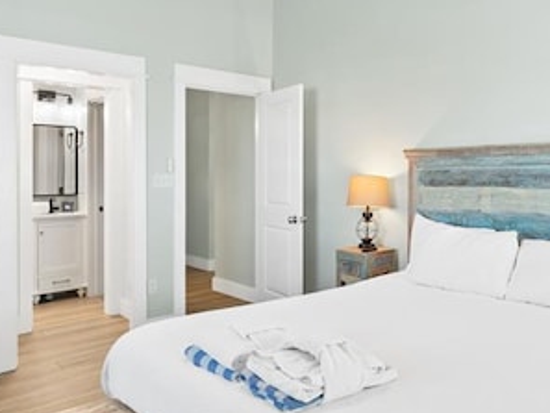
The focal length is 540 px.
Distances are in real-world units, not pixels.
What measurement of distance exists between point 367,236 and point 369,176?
0.46 meters

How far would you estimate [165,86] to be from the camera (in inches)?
178

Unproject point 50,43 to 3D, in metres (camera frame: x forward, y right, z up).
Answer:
(3.98, -1.48, 1.11)

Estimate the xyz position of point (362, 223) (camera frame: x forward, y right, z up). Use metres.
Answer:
(4.20, 0.69, -0.13)

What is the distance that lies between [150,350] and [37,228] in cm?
392

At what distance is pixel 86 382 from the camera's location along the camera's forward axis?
372 cm

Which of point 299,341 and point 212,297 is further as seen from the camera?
point 212,297

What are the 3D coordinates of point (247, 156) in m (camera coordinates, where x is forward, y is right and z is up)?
(5.82, -0.25, 0.53)

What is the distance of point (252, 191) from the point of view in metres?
5.72

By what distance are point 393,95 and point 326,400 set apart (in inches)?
112

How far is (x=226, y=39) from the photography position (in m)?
4.82

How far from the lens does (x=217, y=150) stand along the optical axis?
6.34 metres

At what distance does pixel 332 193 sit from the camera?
4.59 metres

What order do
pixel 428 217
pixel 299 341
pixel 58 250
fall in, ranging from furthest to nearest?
pixel 58 250 → pixel 428 217 → pixel 299 341

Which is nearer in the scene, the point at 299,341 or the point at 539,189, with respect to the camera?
the point at 299,341

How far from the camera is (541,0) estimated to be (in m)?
2.99

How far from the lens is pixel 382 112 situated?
405cm

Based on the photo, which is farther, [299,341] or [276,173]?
[276,173]

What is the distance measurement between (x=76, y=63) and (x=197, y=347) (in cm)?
276

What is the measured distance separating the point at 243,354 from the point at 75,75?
131 inches

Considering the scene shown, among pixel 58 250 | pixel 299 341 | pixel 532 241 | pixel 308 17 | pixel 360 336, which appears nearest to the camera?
pixel 299 341

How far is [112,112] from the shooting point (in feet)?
16.5

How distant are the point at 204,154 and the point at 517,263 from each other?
5062mm
